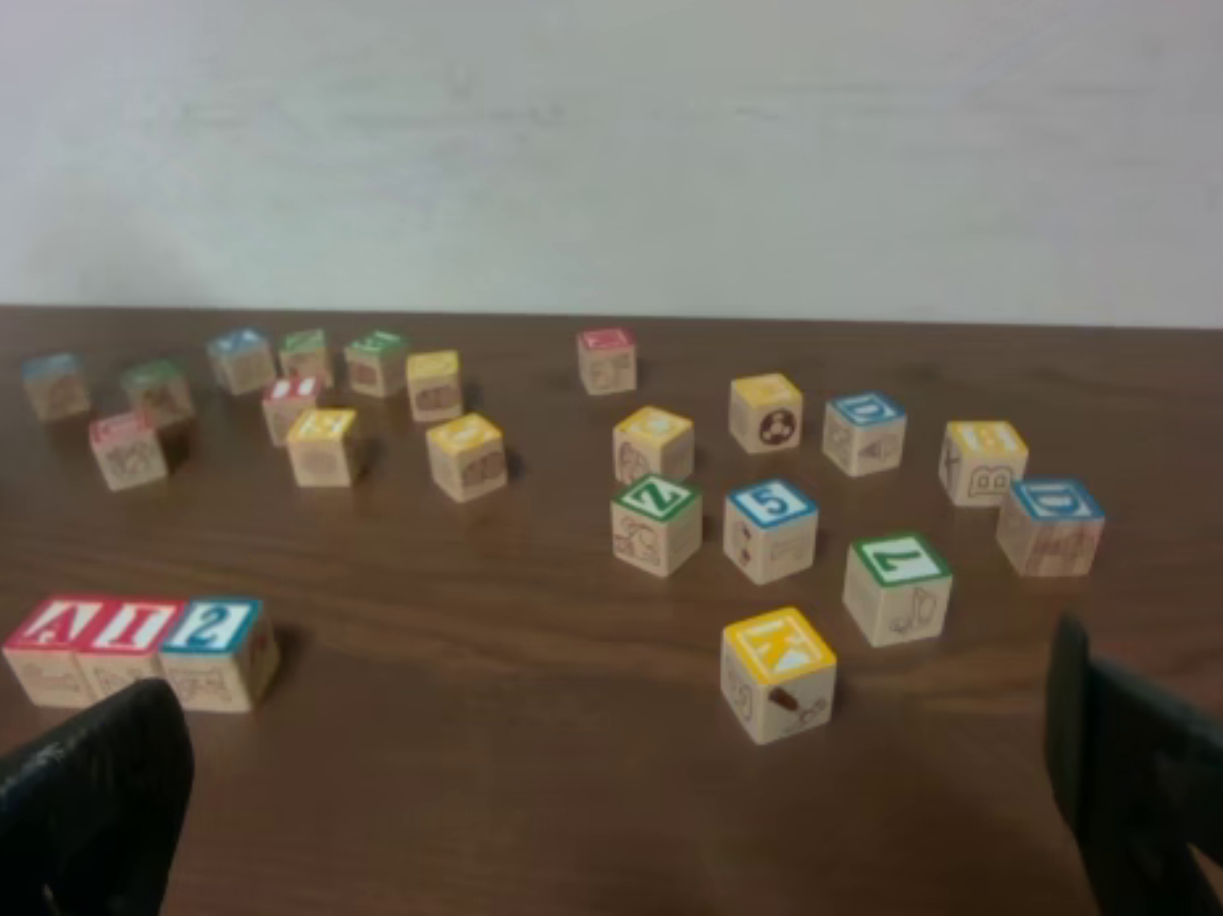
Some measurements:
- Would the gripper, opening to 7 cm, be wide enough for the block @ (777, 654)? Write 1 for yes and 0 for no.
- 1
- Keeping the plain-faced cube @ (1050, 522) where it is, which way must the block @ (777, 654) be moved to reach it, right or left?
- right
